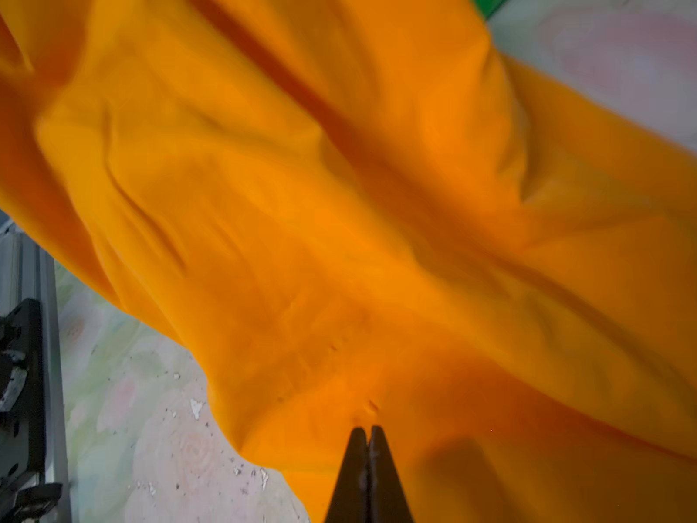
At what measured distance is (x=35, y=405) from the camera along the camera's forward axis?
283mm

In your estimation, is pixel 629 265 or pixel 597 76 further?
pixel 597 76

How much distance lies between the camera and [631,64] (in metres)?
0.200

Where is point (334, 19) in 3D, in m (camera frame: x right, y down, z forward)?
(-0.005, -0.089, 0.120)

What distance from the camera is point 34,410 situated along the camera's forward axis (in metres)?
0.279

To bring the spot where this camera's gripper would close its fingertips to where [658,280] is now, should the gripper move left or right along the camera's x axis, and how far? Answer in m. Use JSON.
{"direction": "right", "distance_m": 0.138}

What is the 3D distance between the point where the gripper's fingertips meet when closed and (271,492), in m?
0.126

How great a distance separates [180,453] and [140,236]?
171mm

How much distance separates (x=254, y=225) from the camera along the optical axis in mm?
124

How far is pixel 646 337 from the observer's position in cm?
12.2

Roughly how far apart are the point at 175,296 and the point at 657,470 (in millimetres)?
208

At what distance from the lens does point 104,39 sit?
11.8cm

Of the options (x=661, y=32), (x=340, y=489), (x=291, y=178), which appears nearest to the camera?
(x=340, y=489)

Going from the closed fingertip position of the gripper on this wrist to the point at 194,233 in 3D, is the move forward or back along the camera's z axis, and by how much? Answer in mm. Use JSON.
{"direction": "forward", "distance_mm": 31}

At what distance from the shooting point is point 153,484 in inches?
8.34

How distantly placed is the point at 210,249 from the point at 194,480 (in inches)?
6.66

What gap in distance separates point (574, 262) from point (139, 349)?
33.5 cm

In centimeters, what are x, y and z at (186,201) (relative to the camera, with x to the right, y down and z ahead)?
(-6.4, -2.2, 12.2)

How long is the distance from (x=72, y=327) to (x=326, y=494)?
1.109ft

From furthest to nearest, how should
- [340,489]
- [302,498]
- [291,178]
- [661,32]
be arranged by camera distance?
[661,32]
[302,498]
[291,178]
[340,489]

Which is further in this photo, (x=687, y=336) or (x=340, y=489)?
(x=687, y=336)

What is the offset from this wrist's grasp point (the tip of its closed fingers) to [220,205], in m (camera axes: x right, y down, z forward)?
(-0.055, -0.075, 0.030)

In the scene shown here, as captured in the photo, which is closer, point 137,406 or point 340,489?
point 340,489

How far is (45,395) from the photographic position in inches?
11.60

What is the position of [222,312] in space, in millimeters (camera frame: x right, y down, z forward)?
(-52, 20, 125)

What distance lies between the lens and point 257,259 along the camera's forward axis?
0.126 m
